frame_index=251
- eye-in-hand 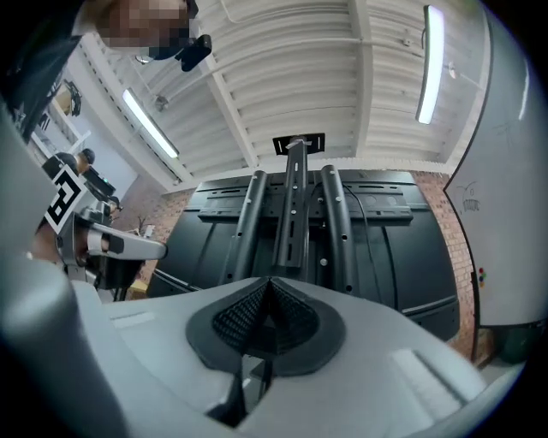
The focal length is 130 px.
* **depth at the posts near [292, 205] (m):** 0.34
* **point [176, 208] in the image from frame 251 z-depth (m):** 1.85
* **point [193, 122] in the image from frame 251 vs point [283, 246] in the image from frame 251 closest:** point [283, 246] in the image from frame 251
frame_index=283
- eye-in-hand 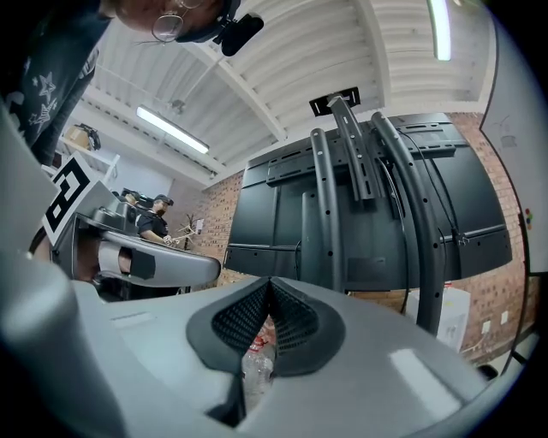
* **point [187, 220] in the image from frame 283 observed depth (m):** 2.84
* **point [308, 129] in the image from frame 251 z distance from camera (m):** 1.38
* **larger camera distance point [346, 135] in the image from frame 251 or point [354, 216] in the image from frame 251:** point [346, 135] in the image from frame 251
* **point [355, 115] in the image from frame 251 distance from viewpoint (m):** 1.08
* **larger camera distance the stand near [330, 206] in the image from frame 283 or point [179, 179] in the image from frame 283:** point [179, 179] in the image from frame 283
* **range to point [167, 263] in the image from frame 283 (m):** 0.08
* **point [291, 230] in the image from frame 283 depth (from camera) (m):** 0.43
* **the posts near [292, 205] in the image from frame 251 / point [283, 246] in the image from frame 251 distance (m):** 0.11
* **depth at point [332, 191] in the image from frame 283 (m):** 0.28
